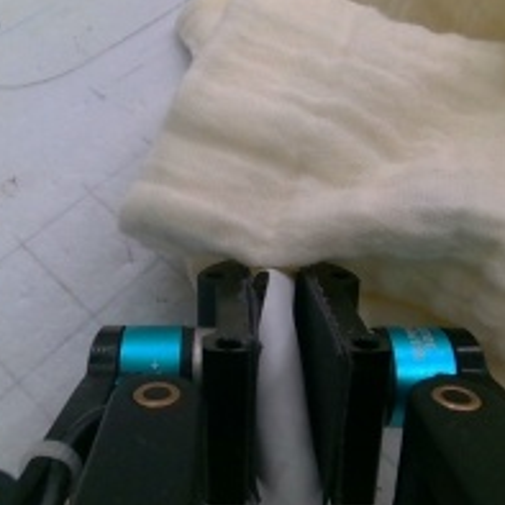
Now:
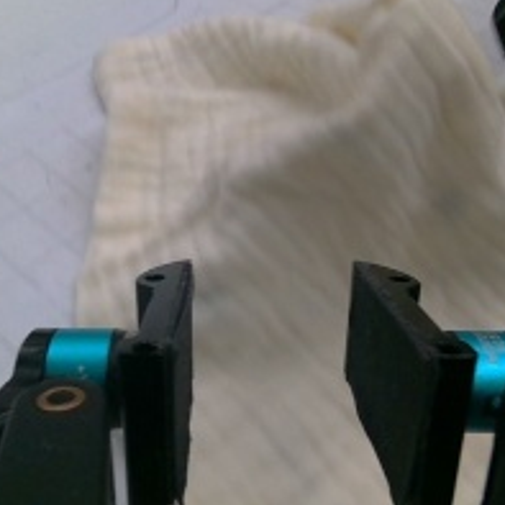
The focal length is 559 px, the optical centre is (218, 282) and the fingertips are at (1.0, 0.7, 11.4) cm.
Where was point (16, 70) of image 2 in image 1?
[61, 25]
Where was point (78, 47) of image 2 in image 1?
out of view
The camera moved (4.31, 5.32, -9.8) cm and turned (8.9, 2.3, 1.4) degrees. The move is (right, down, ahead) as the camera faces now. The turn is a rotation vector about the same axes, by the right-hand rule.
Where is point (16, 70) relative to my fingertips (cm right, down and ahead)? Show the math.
Same point in image 1: (61, 25)
Lens distortion: small
Corrected for the turn = (61, 25) rotated by (-8.9, -2.3, -1.4) degrees = (41, 125)
Parallax in y = 125 - 70 = 55 px
Pixels from centre = 125 - 282 = -157 px
Depth = (focal length * move down - pixels from centre * move ahead) / parallax = (559 * 5.32 - (-157) * (-9.8)) / 55 = (2973.88 - 1538.6) / 55 = 1435.28 / 55 = 26.1 cm
Right of the camera = (x - centre x) * depth / focal length = (16 - 218) * 26.1 / 559 = -9.4 cm
Down from the camera = (y - centre y) * depth / focal length = (70 - 282) * 26.1 / 559 = -9.9 cm
From the fingertips = (right, down, depth) - fingertips = (-9.4, -9.9, 26.1) - (1.0, 0.7, 11.4) = (-10.4, -10.6, 14.7) cm
Between the fingers? no
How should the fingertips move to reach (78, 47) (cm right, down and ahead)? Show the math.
Same point in image 1: out of view, so can't triangulate
Estimated depth ~ 27.4 cm
Right of the camera = (x - centre x) * depth / focal length = (78 - 218) * 27.4 / 559 = -6.9 cm
Down from the camera = (y - centre y) * depth / focal length = (47 - 282) * 27.4 / 559 = -11.5 cm
From the fingertips = (right, down, depth) - fingertips = (-6.9, -11.5, 27.4) - (1.0, 0.7, 11.4) = (-7.9, -12.2, 16.0) cm
Between the fingers? no
